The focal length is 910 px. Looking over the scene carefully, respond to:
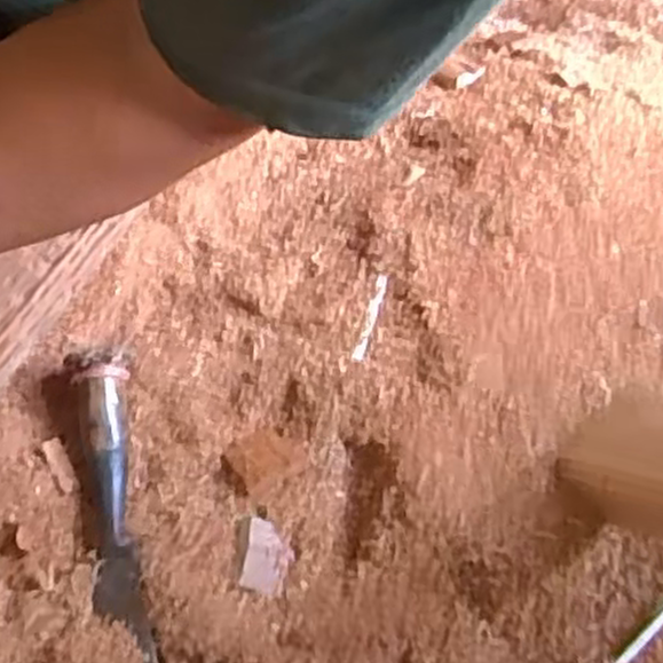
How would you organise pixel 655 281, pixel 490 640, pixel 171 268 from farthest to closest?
pixel 655 281, pixel 171 268, pixel 490 640

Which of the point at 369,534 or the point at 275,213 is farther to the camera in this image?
the point at 275,213

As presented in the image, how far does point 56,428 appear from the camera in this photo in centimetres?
70.6

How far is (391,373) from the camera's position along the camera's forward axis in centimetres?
73.6

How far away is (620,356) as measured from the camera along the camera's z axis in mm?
802

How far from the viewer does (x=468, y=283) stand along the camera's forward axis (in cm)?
77.8

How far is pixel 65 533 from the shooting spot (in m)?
0.666

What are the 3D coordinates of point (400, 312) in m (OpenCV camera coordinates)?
(0.056, -0.017, 0.764)

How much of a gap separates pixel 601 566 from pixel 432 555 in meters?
0.127

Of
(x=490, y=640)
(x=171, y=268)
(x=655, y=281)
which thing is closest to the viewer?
(x=490, y=640)

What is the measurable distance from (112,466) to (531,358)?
1.132 ft

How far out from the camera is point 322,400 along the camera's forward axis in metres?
0.717

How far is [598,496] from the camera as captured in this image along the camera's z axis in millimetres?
720

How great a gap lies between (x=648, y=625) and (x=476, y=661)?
0.121 metres

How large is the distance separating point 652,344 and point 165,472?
0.431 meters

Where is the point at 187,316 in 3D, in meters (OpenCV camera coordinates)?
(-0.120, -0.013, 0.749)

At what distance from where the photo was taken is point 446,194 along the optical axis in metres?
0.820

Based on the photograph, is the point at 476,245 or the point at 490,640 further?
the point at 476,245

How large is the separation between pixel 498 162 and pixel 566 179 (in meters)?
0.062

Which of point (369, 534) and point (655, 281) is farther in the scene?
point (655, 281)

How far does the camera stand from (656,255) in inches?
34.38

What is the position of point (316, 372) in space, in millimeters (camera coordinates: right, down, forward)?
(-13, 31, 724)

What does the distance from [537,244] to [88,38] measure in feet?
1.826
